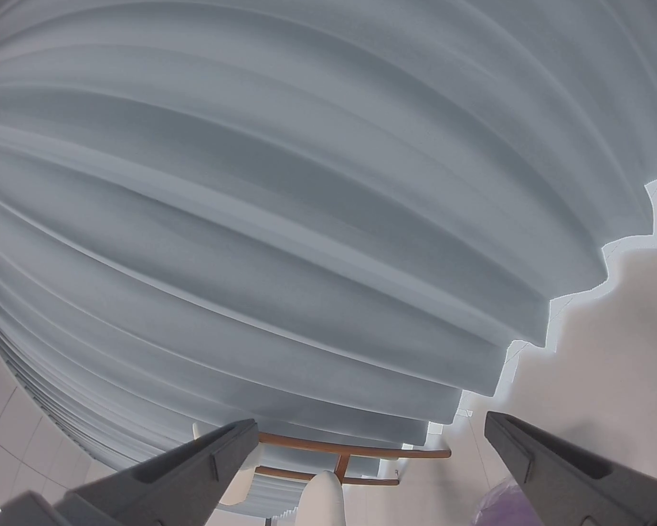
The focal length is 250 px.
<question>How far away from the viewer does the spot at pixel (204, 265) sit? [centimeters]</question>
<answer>Approximately 45 centimetres.</answer>
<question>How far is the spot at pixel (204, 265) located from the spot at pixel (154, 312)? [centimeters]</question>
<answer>Approximately 23 centimetres.</answer>
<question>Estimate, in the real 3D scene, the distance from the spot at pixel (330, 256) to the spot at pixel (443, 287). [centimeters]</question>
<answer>Approximately 21 centimetres.</answer>
